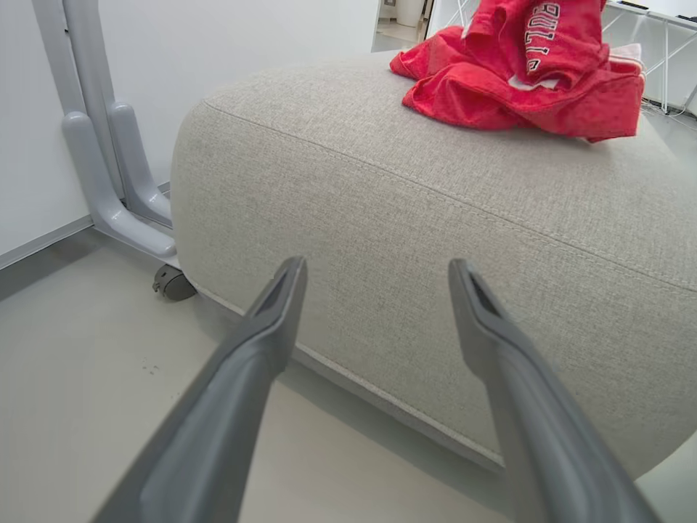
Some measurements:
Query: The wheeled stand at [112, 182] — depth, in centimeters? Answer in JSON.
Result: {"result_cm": 56.9}
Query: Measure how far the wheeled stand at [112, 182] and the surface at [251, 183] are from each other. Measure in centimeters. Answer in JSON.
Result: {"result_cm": 38.4}
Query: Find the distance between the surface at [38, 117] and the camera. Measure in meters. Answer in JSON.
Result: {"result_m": 0.453}
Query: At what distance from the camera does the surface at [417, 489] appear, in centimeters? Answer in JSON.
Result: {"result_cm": 40.3}
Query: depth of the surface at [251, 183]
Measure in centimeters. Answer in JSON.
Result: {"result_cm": 32.0}
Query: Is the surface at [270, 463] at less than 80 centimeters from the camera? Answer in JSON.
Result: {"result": true}
